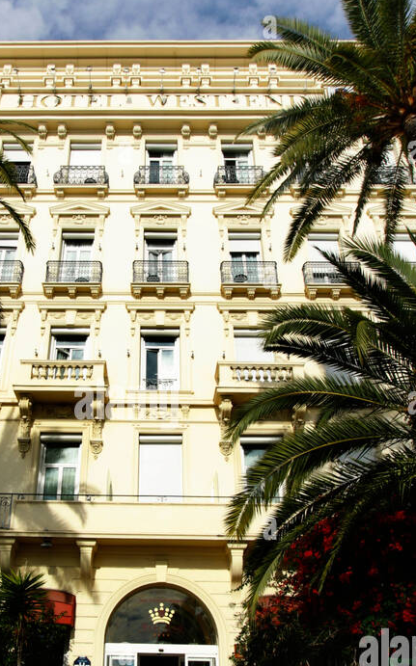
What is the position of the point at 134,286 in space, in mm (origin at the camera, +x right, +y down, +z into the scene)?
(-2219, -1313, 19514)

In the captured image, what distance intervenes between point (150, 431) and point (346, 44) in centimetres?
976

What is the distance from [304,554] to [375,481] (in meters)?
1.47

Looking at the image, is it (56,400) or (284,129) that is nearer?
(284,129)

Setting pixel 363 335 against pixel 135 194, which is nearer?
pixel 363 335

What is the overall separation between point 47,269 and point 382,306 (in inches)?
492

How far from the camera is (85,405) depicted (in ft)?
55.0

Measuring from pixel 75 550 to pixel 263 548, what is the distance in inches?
281

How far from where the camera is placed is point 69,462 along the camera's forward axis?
16.6 m

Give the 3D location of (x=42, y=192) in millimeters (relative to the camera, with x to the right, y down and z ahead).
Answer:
(-5524, -4582, 21934)

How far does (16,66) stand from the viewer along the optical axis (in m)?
25.4

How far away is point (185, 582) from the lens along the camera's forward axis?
1507cm

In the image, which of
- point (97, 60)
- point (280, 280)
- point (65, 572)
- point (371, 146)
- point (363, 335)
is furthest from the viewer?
point (97, 60)

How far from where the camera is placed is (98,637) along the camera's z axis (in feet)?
46.8

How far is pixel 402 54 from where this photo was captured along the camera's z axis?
11345mm

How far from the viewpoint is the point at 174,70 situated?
85.5 ft

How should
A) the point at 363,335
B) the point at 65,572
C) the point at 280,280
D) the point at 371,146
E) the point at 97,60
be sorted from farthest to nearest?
1. the point at 97,60
2. the point at 280,280
3. the point at 65,572
4. the point at 371,146
5. the point at 363,335

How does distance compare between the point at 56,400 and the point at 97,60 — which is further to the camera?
the point at 97,60

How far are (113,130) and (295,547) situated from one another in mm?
18260

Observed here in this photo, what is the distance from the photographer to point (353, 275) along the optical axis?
999 centimetres

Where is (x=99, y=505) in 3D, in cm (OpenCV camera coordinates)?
(-266, 427, 1529)

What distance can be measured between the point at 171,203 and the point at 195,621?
1312 cm

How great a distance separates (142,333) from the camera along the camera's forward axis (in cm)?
1902
